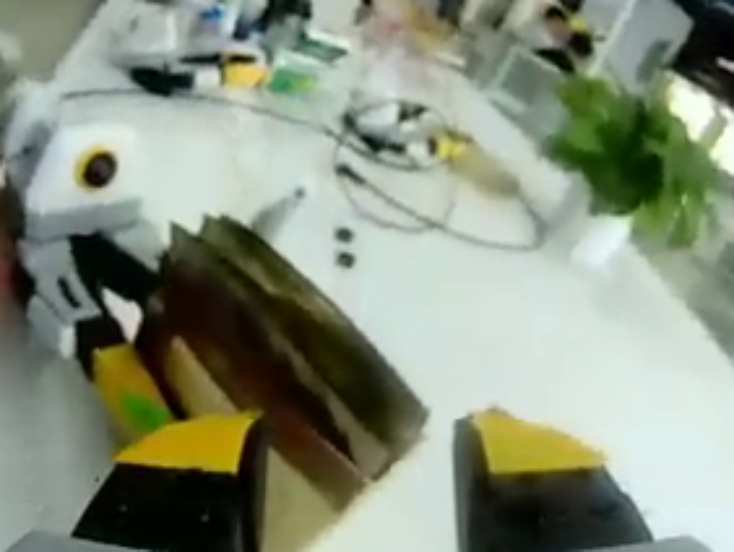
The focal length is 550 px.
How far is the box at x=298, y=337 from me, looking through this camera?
Approximately 191 mm
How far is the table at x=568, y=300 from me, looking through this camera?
Approximately 779 mm
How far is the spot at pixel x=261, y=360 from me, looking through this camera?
Approximately 195 mm
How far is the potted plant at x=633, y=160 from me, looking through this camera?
Approximately 778 mm
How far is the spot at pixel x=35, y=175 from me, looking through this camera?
Approximately 243 mm
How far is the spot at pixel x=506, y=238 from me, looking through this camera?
Approximately 842 mm
